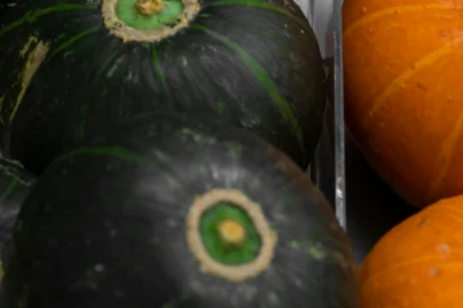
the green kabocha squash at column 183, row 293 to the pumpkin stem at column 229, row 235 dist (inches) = 1.4
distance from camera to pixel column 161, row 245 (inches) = 32.9
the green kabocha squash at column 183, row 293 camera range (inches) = 32.6
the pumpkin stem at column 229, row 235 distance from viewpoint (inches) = 33.2
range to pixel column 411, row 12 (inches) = 43.4
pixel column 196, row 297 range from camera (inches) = 32.6
